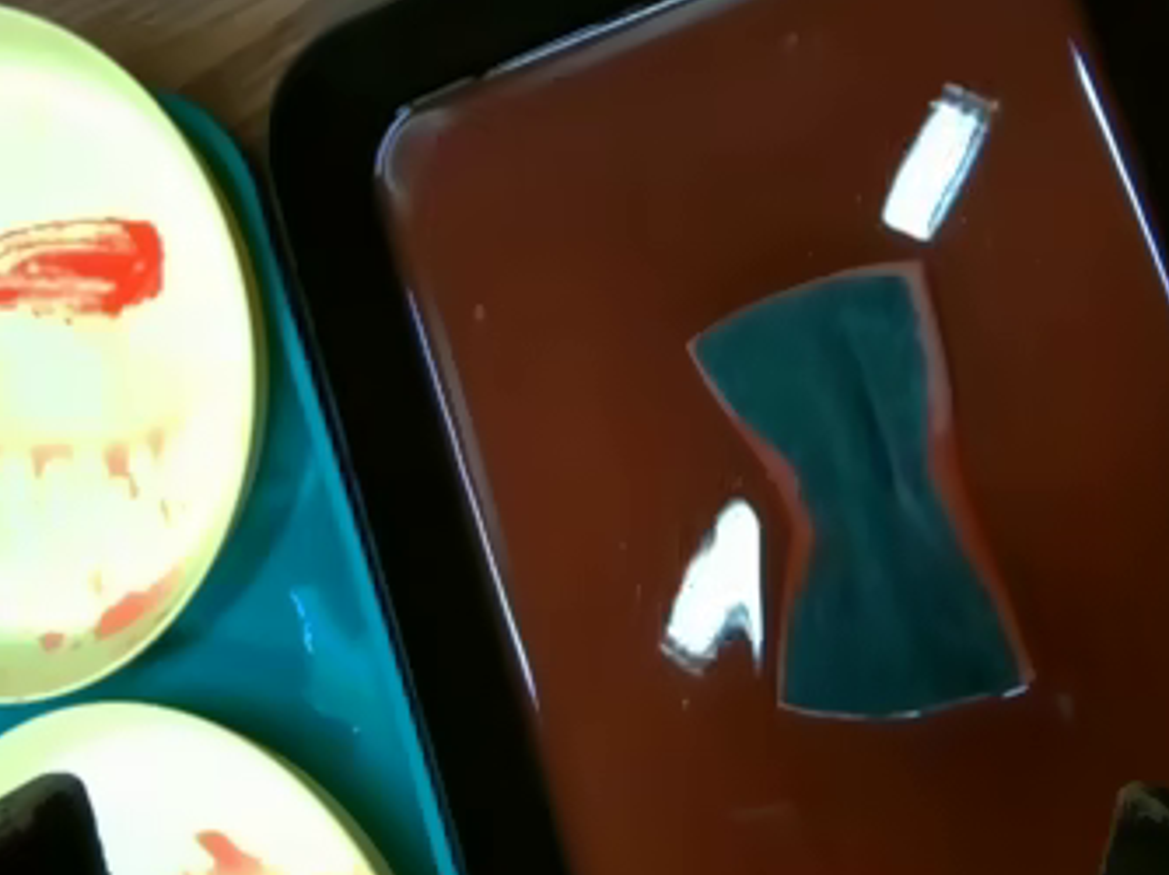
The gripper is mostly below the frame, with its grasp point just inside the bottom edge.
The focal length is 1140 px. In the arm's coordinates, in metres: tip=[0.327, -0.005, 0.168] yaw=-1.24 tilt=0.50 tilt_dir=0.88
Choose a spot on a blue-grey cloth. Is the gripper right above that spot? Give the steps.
Blue-grey cloth: at (866, 502)
Spot straight below the gripper: (795, 587)
Offset right in the picture ≈ 0.015 m
Offset up in the picture ≈ 0.019 m
Picture right, in the arm's axes = (cos(yaw), sin(yaw)) = (cos(-1.24), sin(-1.24)) = (0.325, -0.946)
Picture up, in the arm's axes = (-sin(yaw), cos(yaw)) = (0.946, 0.325)
Move = offset right × picture right + offset up × picture up = 0.015 × (0.325, -0.946) + 0.019 × (0.946, 0.325) = (0.023, -0.008) m
Goal = tip + move = (0.327, -0.005) + (0.023, -0.008) = (0.350, -0.013) m
Length of the move = √(0.023² + (-0.008)²) = 0.024 m
Lined up (within 0.02 m)? 0.024 ≥ 0.02, so no
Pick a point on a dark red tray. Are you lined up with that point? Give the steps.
Dark red tray: at (533, 257)
Spot straight below the gripper: (795, 587)
Offset right in the picture ≈ -0.066 m
Offset up in the picture ≈ 0.076 m
Picture right, in the arm's axes = (cos(yaw), sin(yaw)) = (cos(-1.24), sin(-1.24)) = (0.325, -0.946)
Picture up, in the arm's axes = (-sin(yaw), cos(yaw)) = (0.946, 0.325)
Move = offset right × picture right + offset up × picture up = -0.066 × (0.325, -0.946) + 0.076 × (0.946, 0.325) = (0.050, 0.087) m
Goal = tip + move = (0.327, -0.005) + (0.050, 0.087) = (0.377, 0.082) m
Length of the move = √(0.050² + 0.087²) = 0.100 m
Lined up (within 0.02 m)? 0.100 ≥ 0.02, so no
